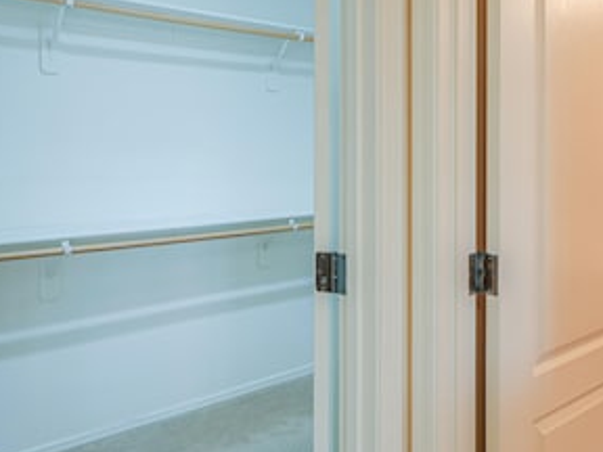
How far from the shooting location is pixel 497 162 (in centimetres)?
116

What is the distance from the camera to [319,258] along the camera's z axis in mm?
1309

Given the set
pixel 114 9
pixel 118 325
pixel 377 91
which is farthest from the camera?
pixel 118 325

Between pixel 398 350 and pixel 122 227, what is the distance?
197 cm

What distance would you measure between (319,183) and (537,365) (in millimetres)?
651

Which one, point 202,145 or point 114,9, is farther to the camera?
point 202,145

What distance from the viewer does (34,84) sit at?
269cm

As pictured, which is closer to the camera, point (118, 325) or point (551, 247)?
point (551, 247)

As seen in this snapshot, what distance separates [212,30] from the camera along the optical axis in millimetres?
3038

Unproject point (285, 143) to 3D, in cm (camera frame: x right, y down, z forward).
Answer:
(-8, -51, 347)

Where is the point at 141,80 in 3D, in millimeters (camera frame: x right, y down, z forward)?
(-780, -743, 2936)

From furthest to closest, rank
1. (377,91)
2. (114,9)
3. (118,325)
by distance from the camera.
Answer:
(118,325) > (114,9) > (377,91)

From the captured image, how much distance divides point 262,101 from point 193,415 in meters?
1.75

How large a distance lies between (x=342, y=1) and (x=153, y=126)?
201cm

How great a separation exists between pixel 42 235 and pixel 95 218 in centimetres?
35

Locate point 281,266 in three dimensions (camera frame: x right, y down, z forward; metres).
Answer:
(-0.09, 0.23, 3.62)

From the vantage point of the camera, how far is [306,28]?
3.27 meters

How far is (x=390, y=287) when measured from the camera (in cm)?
121

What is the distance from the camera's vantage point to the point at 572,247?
1.33m

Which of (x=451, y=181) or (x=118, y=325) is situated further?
(x=118, y=325)

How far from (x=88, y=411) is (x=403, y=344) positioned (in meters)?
2.25

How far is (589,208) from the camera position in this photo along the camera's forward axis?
136cm

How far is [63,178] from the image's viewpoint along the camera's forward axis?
9.29ft
